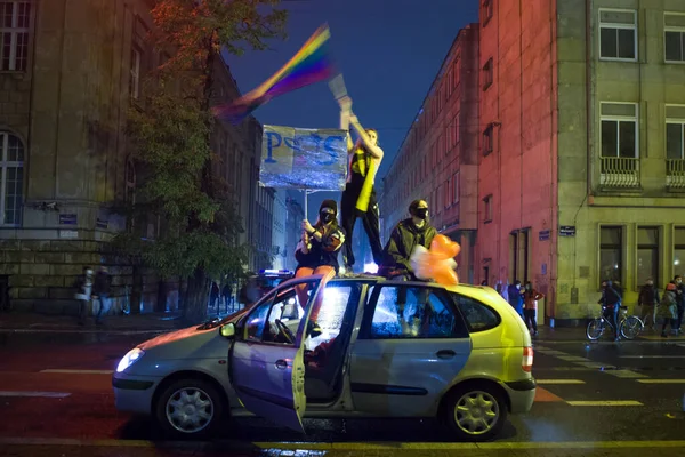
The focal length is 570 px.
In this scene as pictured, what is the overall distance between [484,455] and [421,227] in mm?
2820

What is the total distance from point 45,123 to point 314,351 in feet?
57.4

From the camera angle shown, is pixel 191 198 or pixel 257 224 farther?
pixel 257 224

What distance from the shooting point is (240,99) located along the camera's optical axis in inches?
564

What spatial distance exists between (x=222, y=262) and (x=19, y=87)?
963 cm

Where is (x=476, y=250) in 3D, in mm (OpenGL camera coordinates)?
(7847, -1302, -33406)

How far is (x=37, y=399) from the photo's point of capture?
7.47m

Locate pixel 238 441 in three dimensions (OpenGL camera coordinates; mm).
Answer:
(-1063, -2167, -5812)

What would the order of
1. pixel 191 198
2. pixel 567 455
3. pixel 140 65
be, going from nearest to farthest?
pixel 567 455, pixel 191 198, pixel 140 65

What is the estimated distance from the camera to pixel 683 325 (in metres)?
20.1

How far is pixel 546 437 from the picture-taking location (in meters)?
6.18

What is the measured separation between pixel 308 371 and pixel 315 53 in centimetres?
369

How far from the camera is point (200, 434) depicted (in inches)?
227

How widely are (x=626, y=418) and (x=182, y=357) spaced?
5.37m

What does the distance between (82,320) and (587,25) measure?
19991 mm

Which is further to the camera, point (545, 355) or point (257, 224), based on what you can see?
point (257, 224)

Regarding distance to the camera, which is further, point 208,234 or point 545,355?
point 208,234

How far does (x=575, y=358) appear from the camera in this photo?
12.6 metres

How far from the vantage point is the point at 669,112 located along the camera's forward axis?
21516 millimetres

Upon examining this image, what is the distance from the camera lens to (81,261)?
62.3 feet

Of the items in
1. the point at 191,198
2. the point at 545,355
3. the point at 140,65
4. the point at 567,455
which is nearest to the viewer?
the point at 567,455

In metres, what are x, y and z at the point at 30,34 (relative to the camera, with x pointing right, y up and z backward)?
(-10.91, 6.76, -19.95)

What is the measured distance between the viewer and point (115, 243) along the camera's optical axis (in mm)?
18828
